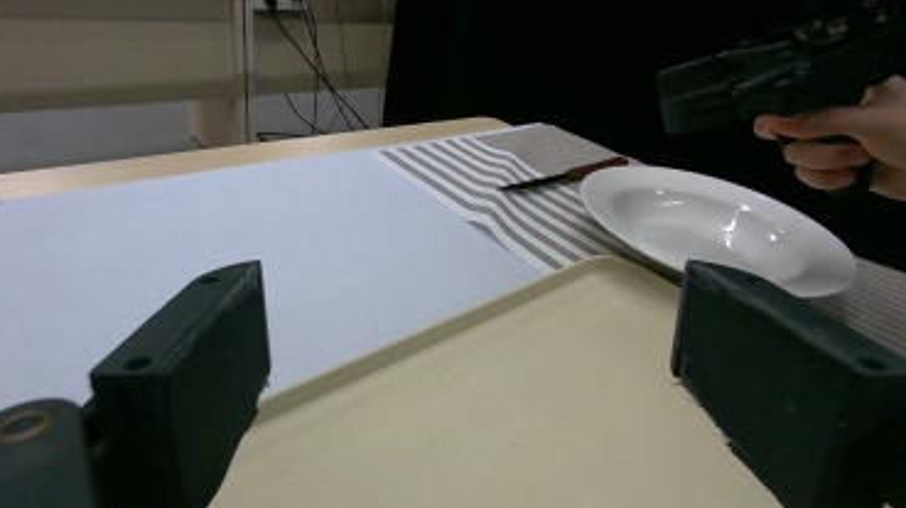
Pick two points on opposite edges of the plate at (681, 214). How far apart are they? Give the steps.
True span ≈ 21.5 cm
Opposite edges: (582, 200), (854, 257)
Span in the image = √((854 - 582)² + (257 - 200)²) = 278 px
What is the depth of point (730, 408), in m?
0.09
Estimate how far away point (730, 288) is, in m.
0.09
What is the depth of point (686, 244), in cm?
46.2
